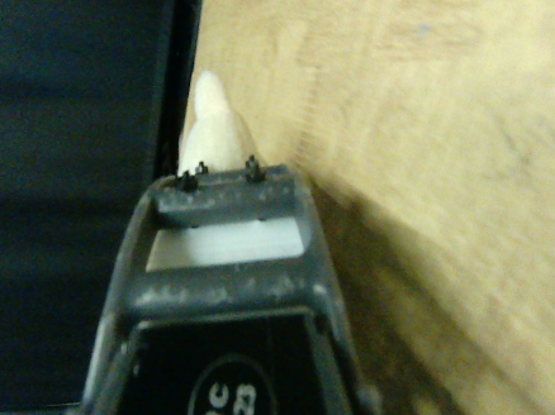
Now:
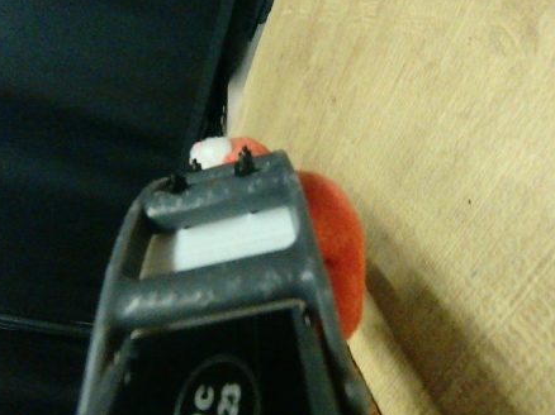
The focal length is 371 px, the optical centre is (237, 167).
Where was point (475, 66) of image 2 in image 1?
[264, 72]
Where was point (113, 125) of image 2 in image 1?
[70, 194]
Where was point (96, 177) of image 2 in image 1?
[59, 246]
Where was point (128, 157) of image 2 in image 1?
[87, 222]
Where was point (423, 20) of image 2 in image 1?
[247, 50]
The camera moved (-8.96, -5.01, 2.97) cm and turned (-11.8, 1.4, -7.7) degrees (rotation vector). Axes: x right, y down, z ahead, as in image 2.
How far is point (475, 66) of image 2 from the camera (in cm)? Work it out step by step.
Same point in image 1: (264, 72)
Lens distortion: small
With the camera's turn undone = (264, 72) rotated by (11.8, -1.4, 7.7) degrees = (275, -10)
Shift in x = 275 − 475 = -200 px
Pixels from centre = 275 − 237 = 38 px
Depth = (focal length × move right − pixels from centre × move ahead) ÷ shift = (371 × (-8.96) − 38 × 2.97) ÷ (-200) = (-3324.16 − 112.86) ÷ (-200) = -3437.02 ÷ (-200) = 17.2 cm
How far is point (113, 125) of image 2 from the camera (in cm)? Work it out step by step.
Same point in image 1: (70, 194)
Lens distortion: small
With the camera's turn undone = (70, 194) rotated by (11.8, -1.4, 7.7) degrees = (60, 93)
Shift in x = 60 − 113 = -53 px
Pixels from centre = 60 − 237 = -177 px
Depth = (focal length × move right − pixels from centre × move ahead) ÷ shift = (371 × (-8.96) − (-177) × 2.97) ÷ (-53) = (-3324.16 − (-525.69)) ÷ (-53) = -2798.47 ÷ (-53) = 52.8 cm
